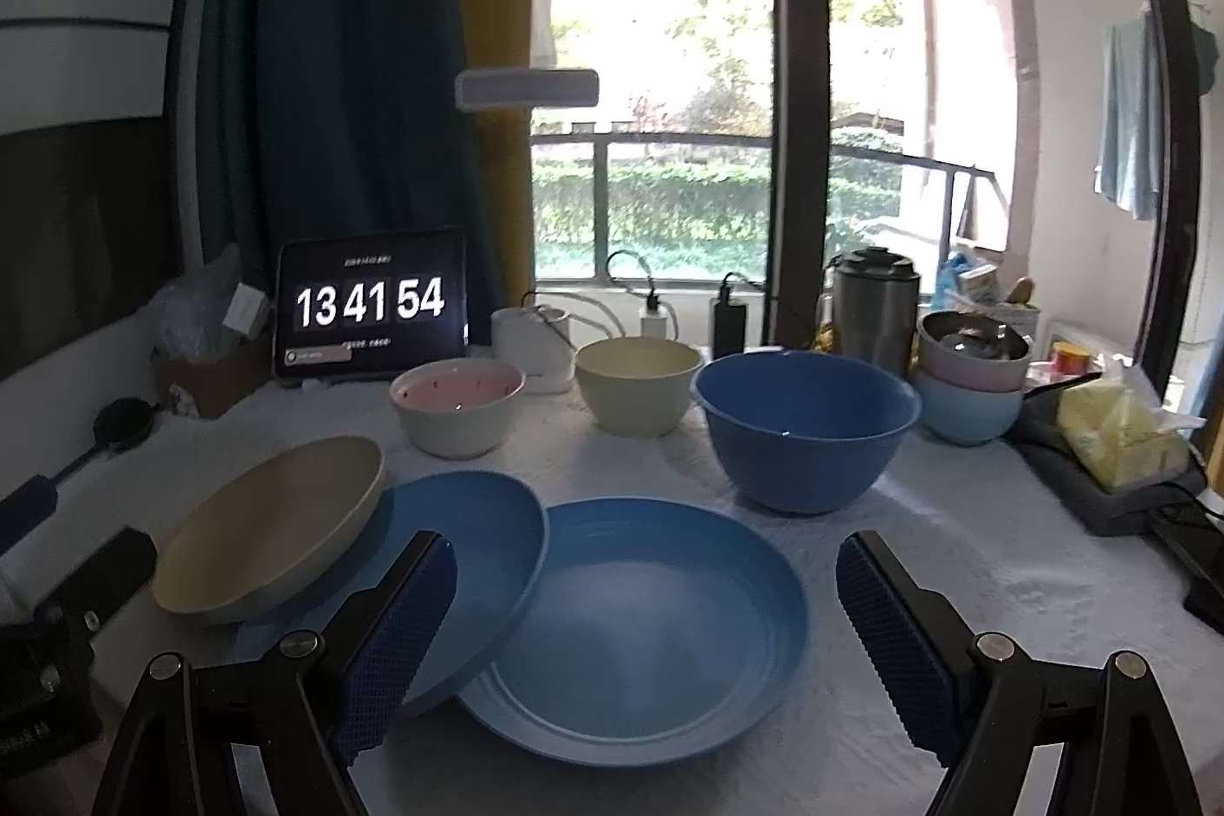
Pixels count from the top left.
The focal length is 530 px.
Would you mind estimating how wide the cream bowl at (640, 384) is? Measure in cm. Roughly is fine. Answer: around 12 centimetres
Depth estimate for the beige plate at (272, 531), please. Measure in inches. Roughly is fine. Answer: around 12 inches
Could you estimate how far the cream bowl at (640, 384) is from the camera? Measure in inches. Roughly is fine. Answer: around 17 inches
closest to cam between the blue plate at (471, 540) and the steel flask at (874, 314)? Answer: the blue plate
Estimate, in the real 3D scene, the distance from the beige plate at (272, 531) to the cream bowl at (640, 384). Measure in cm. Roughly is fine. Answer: around 32 centimetres
